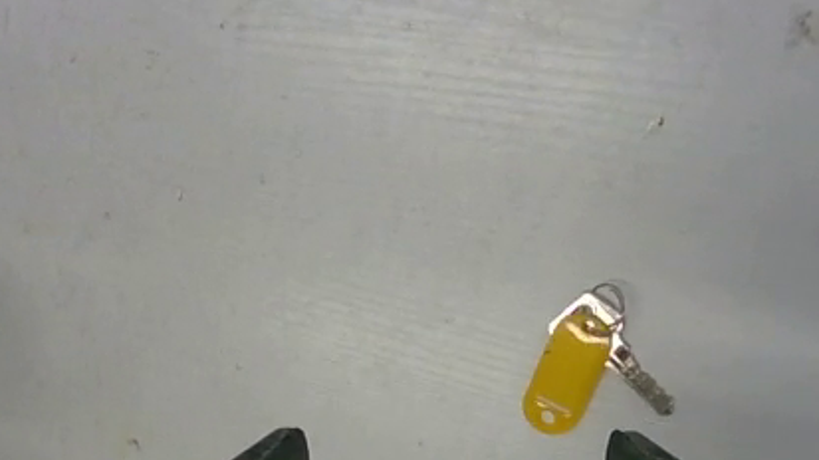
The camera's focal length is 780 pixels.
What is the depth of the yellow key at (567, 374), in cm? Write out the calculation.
Physical size ~ 4.8 cm
Endpoints: (543, 430), (594, 316)
Size in the image = sqrt((594 - 543)**2 + (430 - 316)**2) = 125 px
Distance = focal length * physical size / size in the image = 780 * 4.8 / 125 = 30.0 cm
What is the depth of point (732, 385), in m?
0.276
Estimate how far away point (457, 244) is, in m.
0.292
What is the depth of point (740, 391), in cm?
27.6
